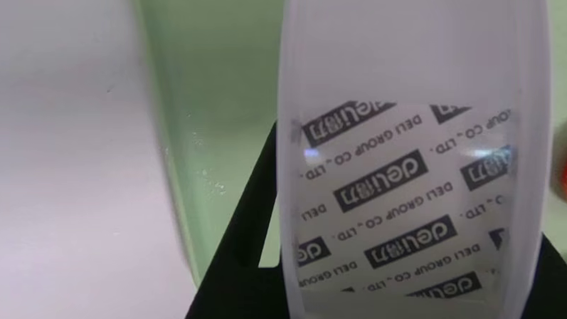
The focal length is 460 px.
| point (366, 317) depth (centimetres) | 7.5 |
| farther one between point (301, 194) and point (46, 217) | point (46, 217) |
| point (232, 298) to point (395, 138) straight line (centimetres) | 3.8 |
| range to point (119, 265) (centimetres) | 22.6 |
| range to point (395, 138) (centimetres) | 6.9 |
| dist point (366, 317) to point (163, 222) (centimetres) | 16.0 |
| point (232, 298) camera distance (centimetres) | 7.9 |
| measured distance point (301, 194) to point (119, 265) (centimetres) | 17.9 |
